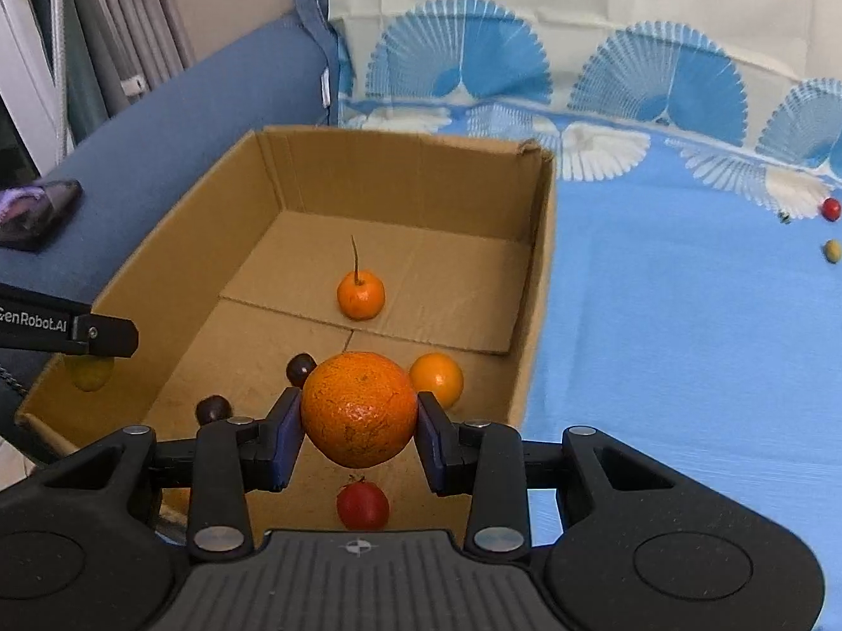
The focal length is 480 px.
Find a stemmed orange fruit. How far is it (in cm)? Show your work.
Pixel: (360, 294)
Edge pixels: (344, 276), (384, 287)
Apparent size = sqrt((384 - 344)**2 + (287 - 276)**2) = 41 px
Actual size ~ 3.3 cm
Distance = focal length * actual size / apparent size = 480 * 3.3 / 41 = 38.6 cm
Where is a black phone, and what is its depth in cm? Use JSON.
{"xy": [22, 217], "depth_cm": 32.9}
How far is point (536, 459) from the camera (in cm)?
9.2
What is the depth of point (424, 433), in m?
0.118
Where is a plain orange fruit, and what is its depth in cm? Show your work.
Pixel: (438, 377)
Edge pixels: (414, 361), (462, 392)
Apparent size = sqrt((462 - 414)**2 + (392 - 361)**2) = 57 px
Actual size ~ 3.8 cm
Distance = focal length * actual size / apparent size = 480 * 3.8 / 57 = 32.0 cm
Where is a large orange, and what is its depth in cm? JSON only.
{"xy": [357, 408], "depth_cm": 12.2}
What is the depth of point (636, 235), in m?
0.436
